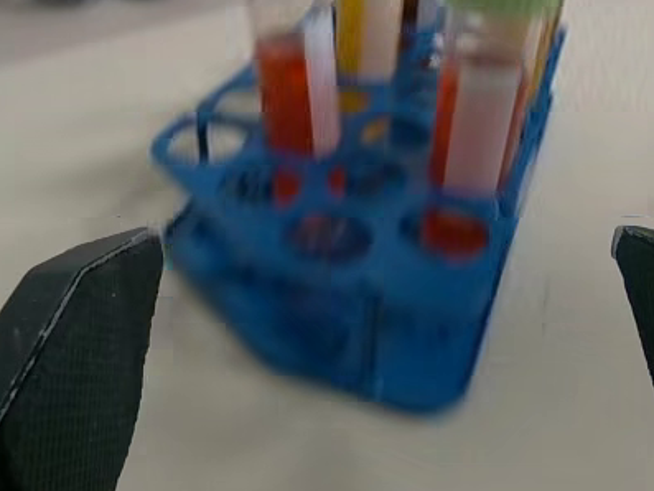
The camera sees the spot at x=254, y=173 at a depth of 23.2 cm.
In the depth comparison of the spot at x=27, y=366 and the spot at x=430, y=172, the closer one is the spot at x=27, y=366.
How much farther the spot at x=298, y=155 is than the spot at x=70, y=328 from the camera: 16.6 cm.
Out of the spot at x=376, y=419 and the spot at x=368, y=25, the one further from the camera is the spot at x=368, y=25.
